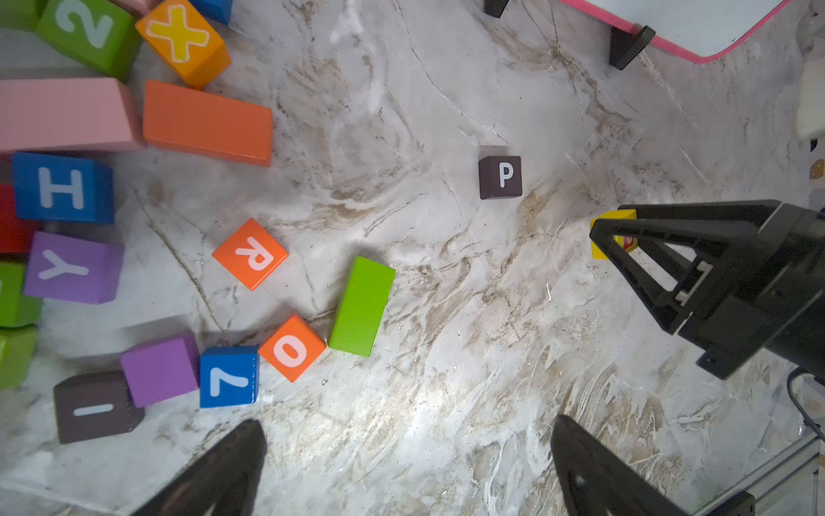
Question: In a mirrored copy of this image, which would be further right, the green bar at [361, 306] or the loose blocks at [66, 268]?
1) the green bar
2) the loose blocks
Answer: 2) the loose blocks

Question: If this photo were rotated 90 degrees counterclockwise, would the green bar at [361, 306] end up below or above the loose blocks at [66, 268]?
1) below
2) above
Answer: 2) above

